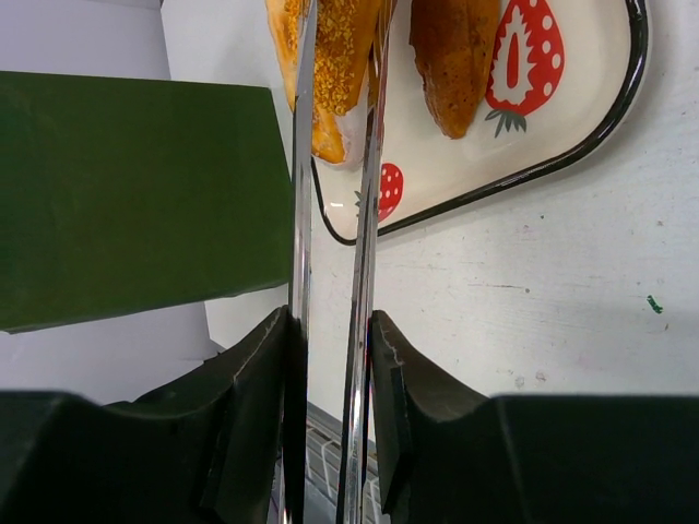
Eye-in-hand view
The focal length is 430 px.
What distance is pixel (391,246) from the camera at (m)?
0.329 m
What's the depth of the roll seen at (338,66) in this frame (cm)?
20.3 cm
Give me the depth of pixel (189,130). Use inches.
16.0 in
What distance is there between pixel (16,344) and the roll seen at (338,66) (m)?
0.832 m
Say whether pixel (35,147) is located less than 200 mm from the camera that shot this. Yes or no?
No
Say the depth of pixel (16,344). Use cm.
74.8 cm
